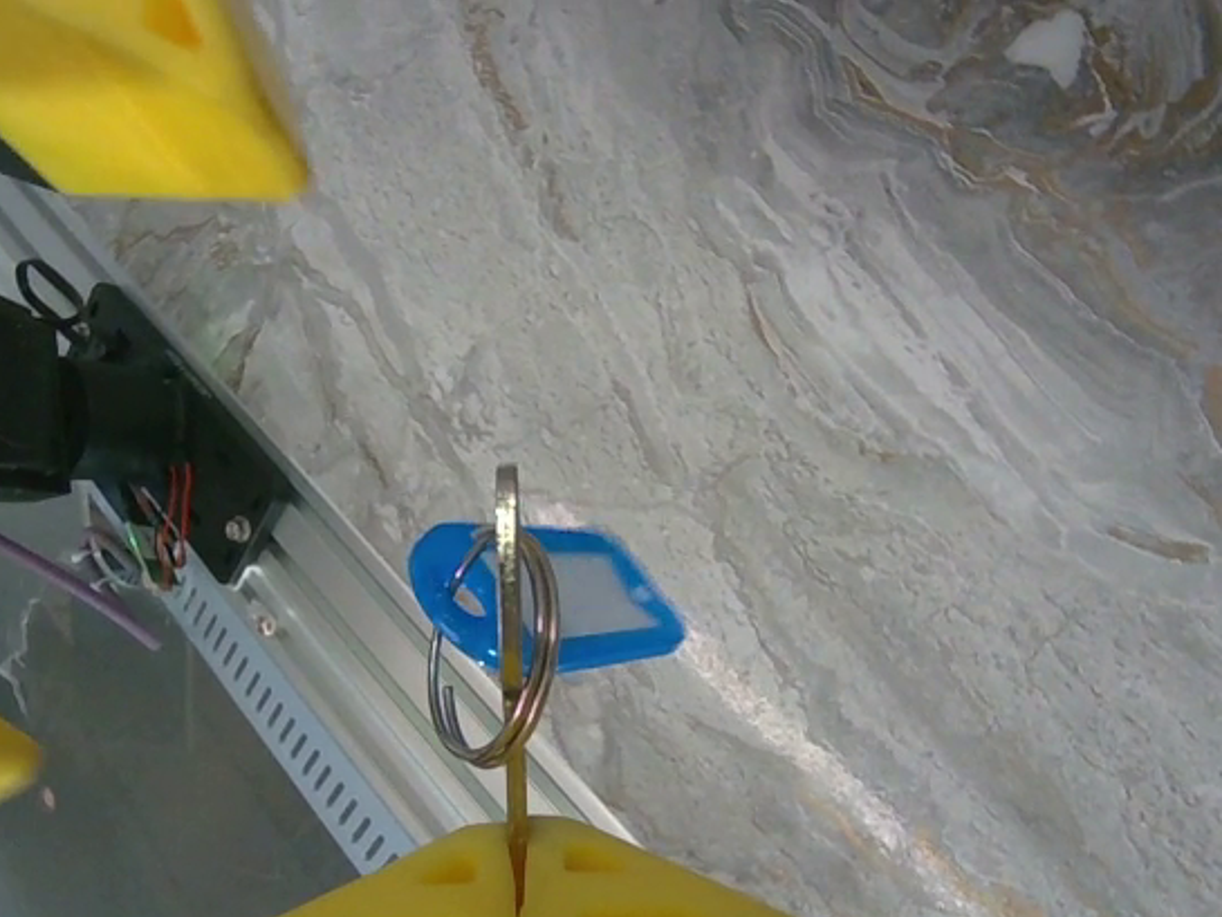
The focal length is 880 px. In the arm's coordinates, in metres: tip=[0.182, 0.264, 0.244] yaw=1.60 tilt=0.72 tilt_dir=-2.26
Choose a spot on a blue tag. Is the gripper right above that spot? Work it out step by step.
Blue tag: pixel (617, 617)
Where the gripper would land: (902, 644)
Error right in the image ≈ 0.001 m
Error up in the image ≈ 0.025 m
Image right, in the arm's axes = (cos(yaw), sin(yaw)) = (cos(1.60), sin(1.60)) = (-0.029, 1.000)
Image up, in the arm's axes = (-sin(yaw), cos(yaw)) = (-1.000, -0.029)
Move = error right · image right + error up · image up = 0.001 · (-0.029, 1.000) + 0.025 · (-1.000, -0.029) = (-0.025, 0.000) m
Goal = tip + move = (0.182, 0.264) + (-0.025, 0.000) = (0.157, 0.264) m
Distance to move = √((-0.025)² + 0.000²) = 0.025 m
Lined up (within 0.02 m)? 0.025 ≥ 0.02, so no
